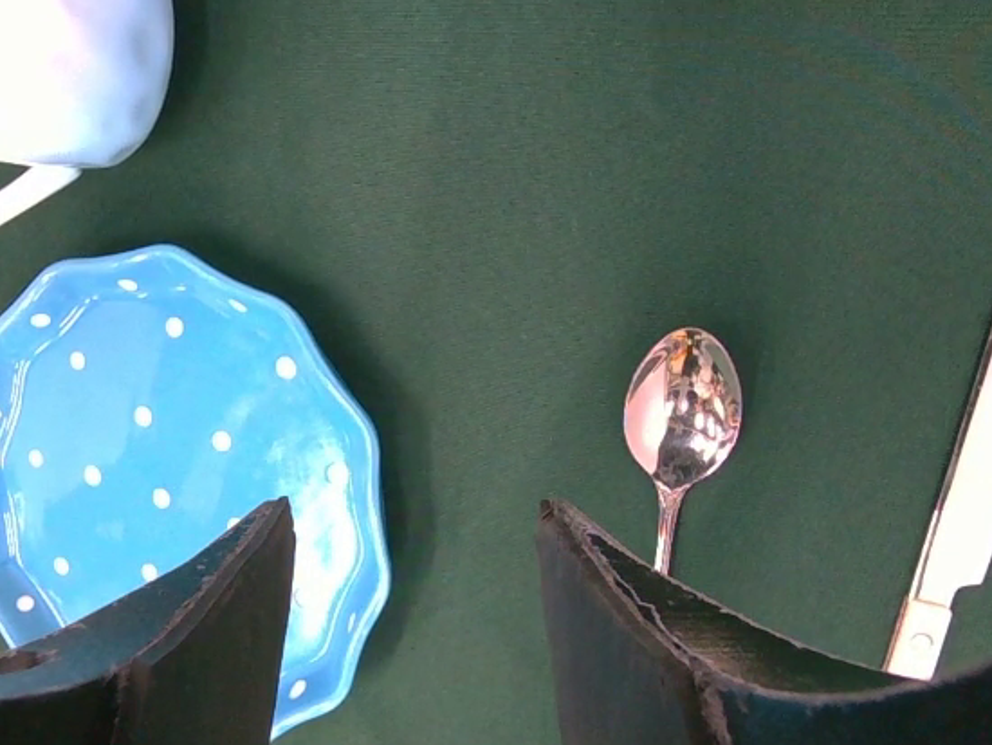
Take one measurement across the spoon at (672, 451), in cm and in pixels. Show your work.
Real size ≈ 3.0 cm
Opposite edges: (630, 451), (729, 451)
Size in the image = 729 - 630 = 99 px
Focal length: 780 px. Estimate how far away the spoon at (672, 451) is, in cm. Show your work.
Distance from the camera = focal length · real size / size in the image = 780 · 3.0 / 99 = 23.6 cm
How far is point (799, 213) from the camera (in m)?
0.231
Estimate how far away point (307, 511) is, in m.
0.289
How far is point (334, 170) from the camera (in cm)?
27.3
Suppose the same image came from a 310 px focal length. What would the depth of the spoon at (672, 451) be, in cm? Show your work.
Distance from the camera = focal length · real size / size in the image = 310 · 3.0 / 99 = 9.4 cm
